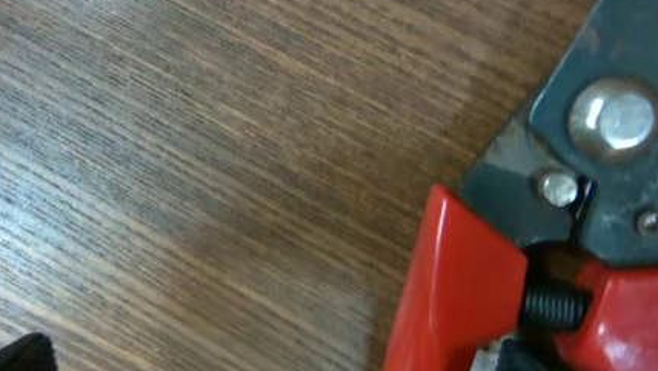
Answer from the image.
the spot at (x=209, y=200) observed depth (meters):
0.105
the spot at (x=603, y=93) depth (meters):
0.082
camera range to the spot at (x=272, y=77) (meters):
0.099
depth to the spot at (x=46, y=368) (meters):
0.087
